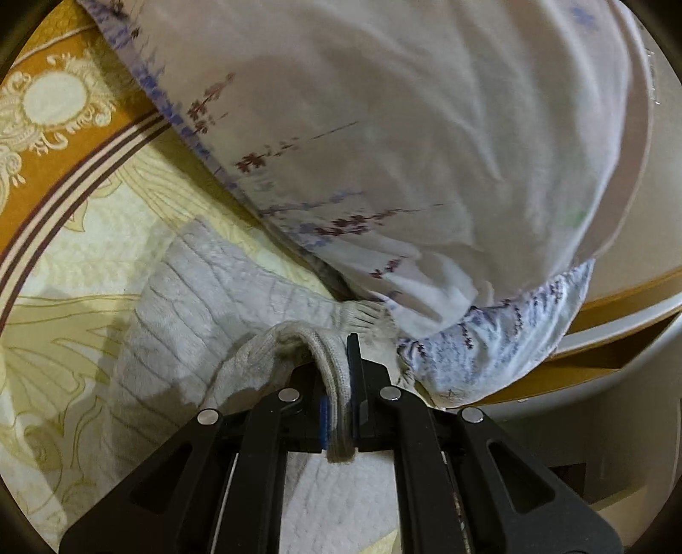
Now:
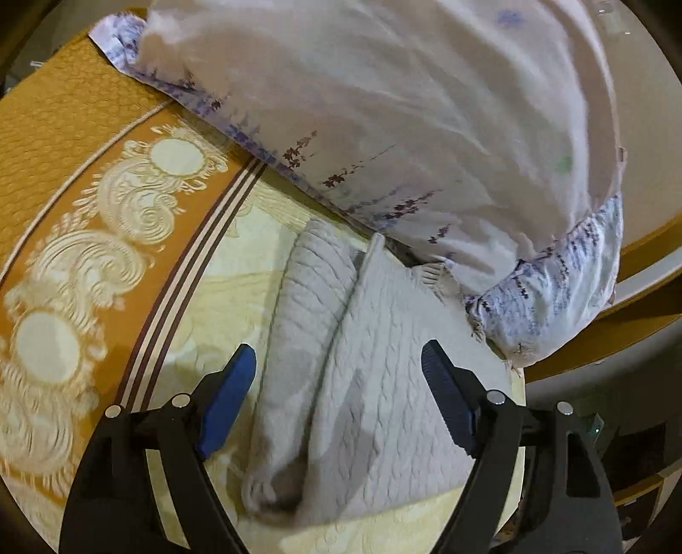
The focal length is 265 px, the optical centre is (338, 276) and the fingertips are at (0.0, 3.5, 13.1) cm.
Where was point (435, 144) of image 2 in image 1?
[425, 138]
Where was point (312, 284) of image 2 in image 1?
[169, 330]
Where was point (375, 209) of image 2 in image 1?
[305, 217]
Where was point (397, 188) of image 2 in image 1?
[346, 195]
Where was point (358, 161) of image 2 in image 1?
[291, 138]
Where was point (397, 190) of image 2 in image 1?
[344, 197]
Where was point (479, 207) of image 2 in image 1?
[451, 244]
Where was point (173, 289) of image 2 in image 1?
out of view
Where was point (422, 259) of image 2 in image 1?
[357, 294]
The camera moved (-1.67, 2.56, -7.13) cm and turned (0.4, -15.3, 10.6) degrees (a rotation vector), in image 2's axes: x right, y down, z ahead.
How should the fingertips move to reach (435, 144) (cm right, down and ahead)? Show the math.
In image 1: (425, 138)
Lens distortion: too large to triangulate
Estimated depth: about 15.4 cm
Right of the camera: about 6.5 cm
Down from the camera: about -8.9 cm
Offset = (right, down, depth) - fingertips = (6.5, -8.9, 15.4) - (0.0, 3.5, 13.1) = (6.5, -12.4, 2.3) cm
Would the fingertips close on that exact spot? no
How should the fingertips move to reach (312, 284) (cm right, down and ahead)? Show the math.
In image 1: (169, 330)
Lens distortion: too large to triangulate
Estimated depth: about 16.1 cm
Right of the camera = (x - centre x) * depth / focal length = (312 - 338) * 16.1 / 265 = -1.6 cm
Down from the camera = (y - centre y) * depth / focal length = (284 - 276) * 16.1 / 265 = 0.5 cm
Offset = (right, down, depth) - fingertips = (-1.6, 0.5, 16.1) - (0.0, 3.5, 13.1) = (-1.6, -3.0, 3.0) cm
Would the fingertips close on that exact spot? no
